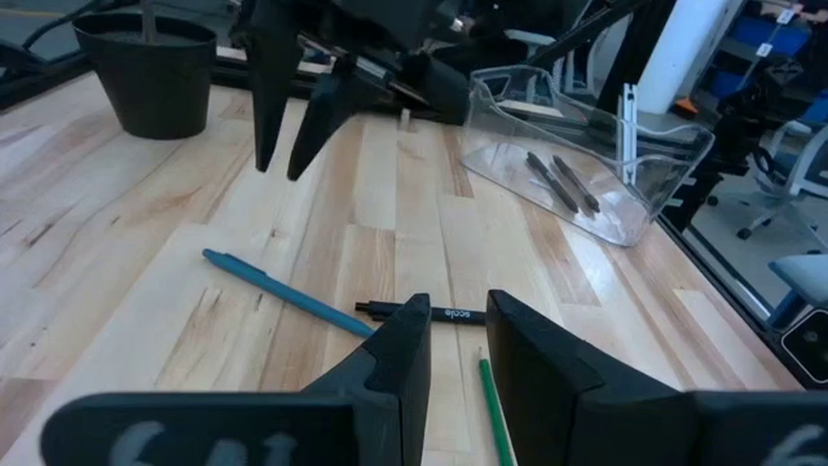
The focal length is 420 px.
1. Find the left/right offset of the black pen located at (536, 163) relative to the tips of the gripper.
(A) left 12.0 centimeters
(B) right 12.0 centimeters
(B)
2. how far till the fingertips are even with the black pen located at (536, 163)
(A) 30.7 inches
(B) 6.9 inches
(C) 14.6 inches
(C)
